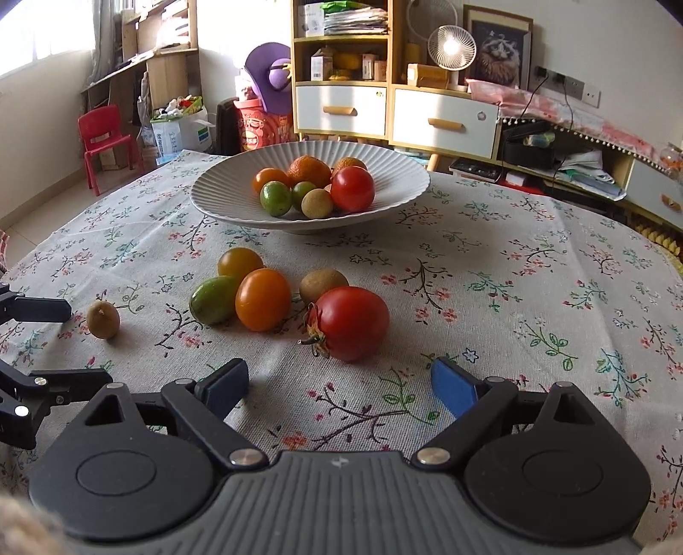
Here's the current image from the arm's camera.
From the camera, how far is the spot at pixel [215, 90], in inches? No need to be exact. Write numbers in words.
Fifty-six inches
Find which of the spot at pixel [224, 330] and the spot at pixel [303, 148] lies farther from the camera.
The spot at pixel [303, 148]
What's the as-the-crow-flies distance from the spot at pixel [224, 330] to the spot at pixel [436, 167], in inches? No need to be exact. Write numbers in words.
Forty-four inches
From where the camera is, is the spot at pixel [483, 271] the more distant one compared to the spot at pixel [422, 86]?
No
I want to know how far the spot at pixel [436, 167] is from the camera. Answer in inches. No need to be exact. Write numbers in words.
Forty-three inches
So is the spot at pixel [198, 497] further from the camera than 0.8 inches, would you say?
Yes
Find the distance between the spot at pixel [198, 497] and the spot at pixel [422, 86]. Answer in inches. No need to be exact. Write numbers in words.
Forty-five inches
